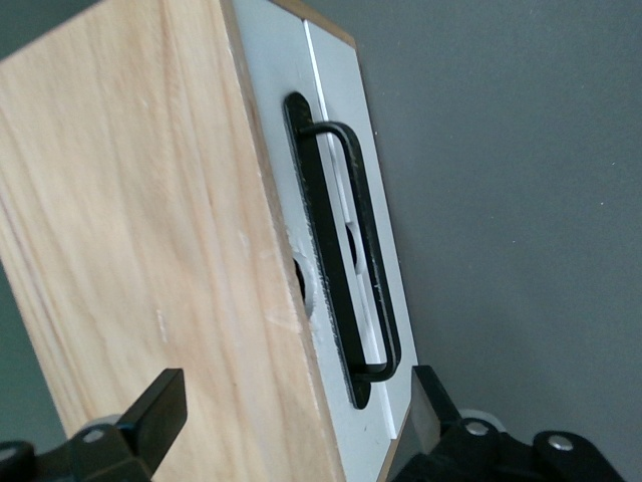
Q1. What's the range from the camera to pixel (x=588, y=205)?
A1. About 31.8cm.

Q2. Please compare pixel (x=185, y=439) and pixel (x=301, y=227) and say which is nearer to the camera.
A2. That would be pixel (x=301, y=227).

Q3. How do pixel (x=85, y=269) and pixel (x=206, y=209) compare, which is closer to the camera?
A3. Pretty sure it's pixel (x=206, y=209).

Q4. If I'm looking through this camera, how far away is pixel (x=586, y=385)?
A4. Around 35.2cm.

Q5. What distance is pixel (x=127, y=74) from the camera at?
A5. Roughly 20.9cm from the viewpoint.

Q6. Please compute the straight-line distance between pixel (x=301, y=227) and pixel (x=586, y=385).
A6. Around 31.6cm.

